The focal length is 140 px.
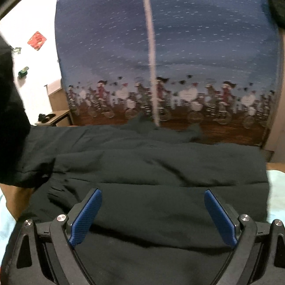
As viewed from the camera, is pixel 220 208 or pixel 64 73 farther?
pixel 64 73

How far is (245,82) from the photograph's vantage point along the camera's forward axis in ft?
1.70

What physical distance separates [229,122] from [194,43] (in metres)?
0.49

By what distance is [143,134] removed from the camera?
1.205 ft

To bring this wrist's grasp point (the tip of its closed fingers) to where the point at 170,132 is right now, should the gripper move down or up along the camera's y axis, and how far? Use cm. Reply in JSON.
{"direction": "up", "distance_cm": 7.6}

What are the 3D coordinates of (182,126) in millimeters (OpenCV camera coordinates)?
(235, -96, 778)

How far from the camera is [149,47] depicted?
576 millimetres

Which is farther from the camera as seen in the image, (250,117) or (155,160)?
(250,117)

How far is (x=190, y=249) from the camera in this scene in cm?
13.6

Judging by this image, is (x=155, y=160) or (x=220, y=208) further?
(x=155, y=160)

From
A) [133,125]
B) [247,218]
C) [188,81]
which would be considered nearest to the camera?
[247,218]

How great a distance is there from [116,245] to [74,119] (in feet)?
3.81

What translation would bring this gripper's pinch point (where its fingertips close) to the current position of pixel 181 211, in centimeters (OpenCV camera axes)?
(3.9, 4.2, 2.7)

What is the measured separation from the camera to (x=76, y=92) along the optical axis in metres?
0.91

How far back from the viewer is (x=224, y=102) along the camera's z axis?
0.62 meters

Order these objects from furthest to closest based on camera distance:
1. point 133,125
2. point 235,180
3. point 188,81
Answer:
1. point 188,81
2. point 133,125
3. point 235,180

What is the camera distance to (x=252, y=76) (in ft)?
1.60

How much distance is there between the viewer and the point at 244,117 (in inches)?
24.97

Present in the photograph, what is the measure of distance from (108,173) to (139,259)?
15.3 centimetres

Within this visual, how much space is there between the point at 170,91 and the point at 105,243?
0.70m

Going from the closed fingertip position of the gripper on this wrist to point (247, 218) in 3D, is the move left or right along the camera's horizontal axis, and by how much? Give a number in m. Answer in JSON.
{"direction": "right", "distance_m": 0.055}

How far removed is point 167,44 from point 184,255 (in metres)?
0.78

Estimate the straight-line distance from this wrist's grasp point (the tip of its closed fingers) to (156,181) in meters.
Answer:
0.09

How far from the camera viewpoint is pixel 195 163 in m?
0.21

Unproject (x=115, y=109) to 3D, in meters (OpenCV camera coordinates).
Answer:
(-0.179, -0.215, 0.853)

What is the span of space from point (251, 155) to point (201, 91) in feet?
1.74

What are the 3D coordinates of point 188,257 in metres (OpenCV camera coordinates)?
(0.062, 0.161, 0.130)
